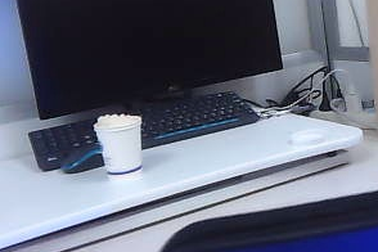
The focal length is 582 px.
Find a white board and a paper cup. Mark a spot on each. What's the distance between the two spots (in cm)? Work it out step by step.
White board: pixel (3, 203), depth ≈ 86.1 cm
Paper cup: pixel (120, 143), depth ≈ 90.5 cm
Gap in the image plane ≈ 18.1 cm
Depth gap = 90.5 - 86.1 = 4.4 cm
Total distance = √(gap in the image plane² + depth gap²) = √(18.1² + 4.4²) = 18.6 cm
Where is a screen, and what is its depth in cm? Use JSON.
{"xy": [149, 17], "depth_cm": 119.8}
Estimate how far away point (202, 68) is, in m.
1.259
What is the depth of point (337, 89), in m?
1.405
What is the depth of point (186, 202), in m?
0.856
